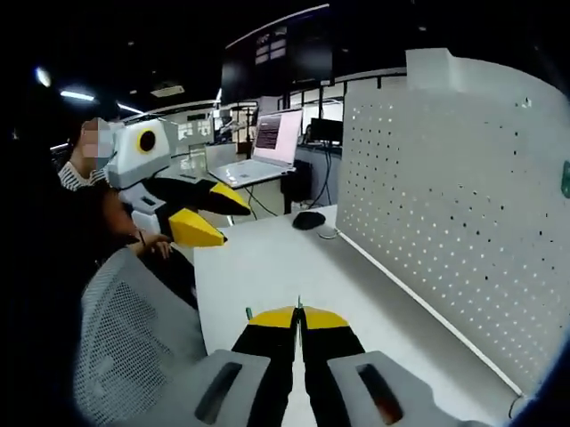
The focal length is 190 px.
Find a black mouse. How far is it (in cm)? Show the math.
Location: (307, 220)
Edges: (293, 221), (324, 221)
Size in pixels = 324 − 293 = 31 px
Physical size ≈ 9.3 cm
Depth = focal length × physical size / size in pixels = 190 × 9.3 / 31 = 57.0 cm
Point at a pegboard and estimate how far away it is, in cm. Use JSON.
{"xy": [451, 199], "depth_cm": 21.0}
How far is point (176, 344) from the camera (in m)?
0.183
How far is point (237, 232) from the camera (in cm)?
51.4
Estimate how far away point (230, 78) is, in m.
0.669
